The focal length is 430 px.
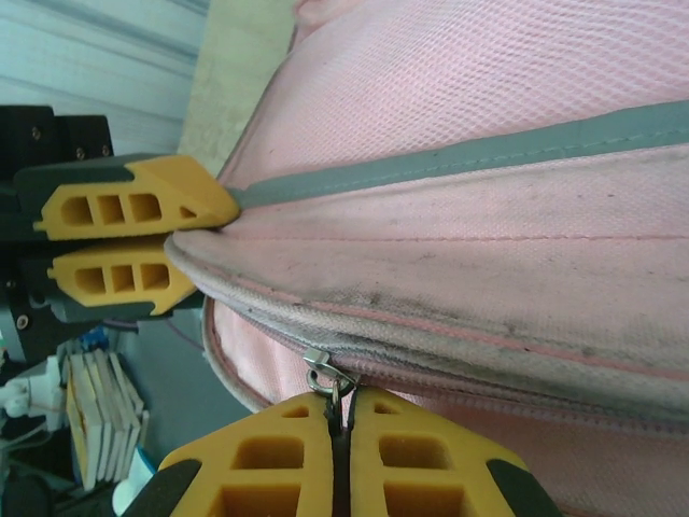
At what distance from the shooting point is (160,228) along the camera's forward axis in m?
0.151

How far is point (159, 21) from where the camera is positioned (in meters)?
0.616

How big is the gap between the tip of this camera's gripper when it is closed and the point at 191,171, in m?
0.105

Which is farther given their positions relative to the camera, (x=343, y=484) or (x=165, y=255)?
(x=165, y=255)

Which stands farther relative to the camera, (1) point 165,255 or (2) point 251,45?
(2) point 251,45

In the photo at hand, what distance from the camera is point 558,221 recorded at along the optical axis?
0.277ft

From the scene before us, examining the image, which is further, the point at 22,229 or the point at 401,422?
the point at 22,229

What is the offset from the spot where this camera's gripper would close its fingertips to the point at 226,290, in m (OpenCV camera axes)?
(-0.031, -0.025, 0.017)

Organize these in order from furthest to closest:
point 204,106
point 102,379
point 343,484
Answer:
point 102,379 → point 204,106 → point 343,484

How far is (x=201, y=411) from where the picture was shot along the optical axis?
0.568 metres

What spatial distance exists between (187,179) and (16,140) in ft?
0.244

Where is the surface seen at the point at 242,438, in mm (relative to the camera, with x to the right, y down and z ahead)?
(-16, 30, 69)

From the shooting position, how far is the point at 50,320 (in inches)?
6.69

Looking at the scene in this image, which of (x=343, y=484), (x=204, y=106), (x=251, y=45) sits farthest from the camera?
(x=204, y=106)

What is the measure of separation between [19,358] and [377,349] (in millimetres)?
155

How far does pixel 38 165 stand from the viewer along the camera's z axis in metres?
0.170

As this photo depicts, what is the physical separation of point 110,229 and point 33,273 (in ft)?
0.123

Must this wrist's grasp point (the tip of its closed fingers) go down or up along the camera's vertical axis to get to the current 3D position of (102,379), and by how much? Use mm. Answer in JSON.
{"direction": "down", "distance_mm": 193}

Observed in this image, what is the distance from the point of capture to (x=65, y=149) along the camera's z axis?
17.9cm

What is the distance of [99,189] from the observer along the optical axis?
145mm

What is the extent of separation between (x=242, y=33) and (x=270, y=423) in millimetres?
544

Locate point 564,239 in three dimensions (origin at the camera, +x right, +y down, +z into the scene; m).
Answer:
(0.044, -0.003, 0.083)

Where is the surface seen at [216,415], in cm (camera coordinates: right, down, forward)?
(-15.8, 20.1, 53.4)

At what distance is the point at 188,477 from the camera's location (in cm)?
5.8

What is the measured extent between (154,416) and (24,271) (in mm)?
642

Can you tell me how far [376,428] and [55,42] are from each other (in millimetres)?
702

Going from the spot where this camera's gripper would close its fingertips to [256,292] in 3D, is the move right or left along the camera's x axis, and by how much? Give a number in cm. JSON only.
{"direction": "left", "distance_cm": 2.1}
